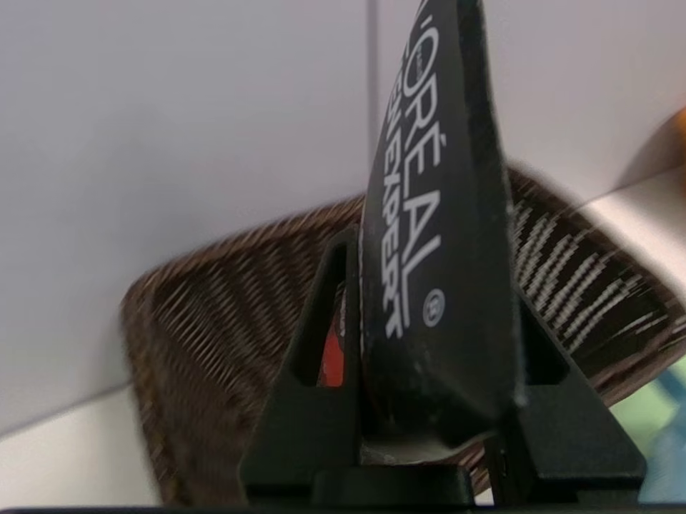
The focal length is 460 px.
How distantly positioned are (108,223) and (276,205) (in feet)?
0.331

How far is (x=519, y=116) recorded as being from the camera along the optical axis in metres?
0.358

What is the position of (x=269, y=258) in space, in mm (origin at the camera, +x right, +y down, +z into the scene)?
(-49, 1, 314)

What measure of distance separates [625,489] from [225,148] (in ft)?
0.835

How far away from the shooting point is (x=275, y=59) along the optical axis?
0.250 meters

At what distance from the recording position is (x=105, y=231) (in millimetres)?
275

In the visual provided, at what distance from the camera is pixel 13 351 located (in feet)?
0.991

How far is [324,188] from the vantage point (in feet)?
1.055

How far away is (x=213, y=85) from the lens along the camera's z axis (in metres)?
0.246

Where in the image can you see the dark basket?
[200, 335]

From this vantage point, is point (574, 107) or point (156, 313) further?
point (574, 107)

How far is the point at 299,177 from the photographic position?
12.09 inches

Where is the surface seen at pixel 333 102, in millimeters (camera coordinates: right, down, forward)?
(-5, -94, 281)

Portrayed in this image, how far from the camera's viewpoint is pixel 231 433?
27.5cm

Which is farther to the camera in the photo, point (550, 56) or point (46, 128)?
point (550, 56)

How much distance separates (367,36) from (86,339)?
0.268m

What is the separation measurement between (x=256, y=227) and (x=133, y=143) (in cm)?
9.5

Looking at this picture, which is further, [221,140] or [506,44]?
[506,44]
